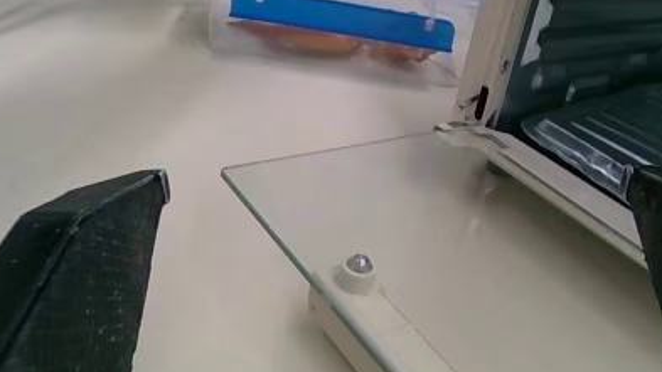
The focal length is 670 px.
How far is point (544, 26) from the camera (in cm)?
33.9
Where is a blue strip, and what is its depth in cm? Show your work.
Location: (282, 9)
Edge pixels: (233, 0), (454, 37)
Apparent size = √((454 - 233)² + (37 - 0)²) = 224 px
Actual size ≈ 14.8 cm
Depth = focal length × actual size / apparent size = 670 × 14.8 / 224 = 44.3 cm
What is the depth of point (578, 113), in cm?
37.1
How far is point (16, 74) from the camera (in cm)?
38.4
